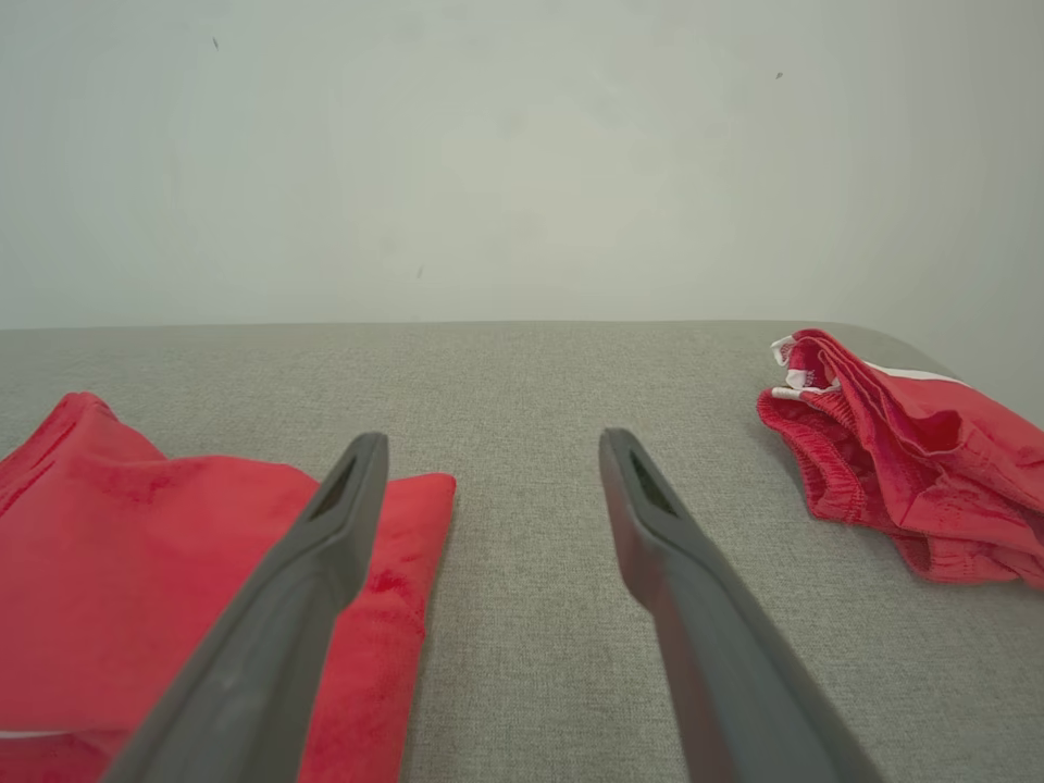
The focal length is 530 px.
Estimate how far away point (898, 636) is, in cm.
21.6
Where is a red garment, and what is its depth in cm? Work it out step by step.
Location: (929, 469)
Endpoints: (927, 577), (1017, 417)
Apparent size = √((1017 − 927)² + (577 − 417)²) = 184 px
True size ≈ 7.6 cm
Depth = focal length × true size / apparent size = 530 × 7.6 / 184 = 21.9 cm
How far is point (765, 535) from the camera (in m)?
0.257
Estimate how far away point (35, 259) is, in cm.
64.9
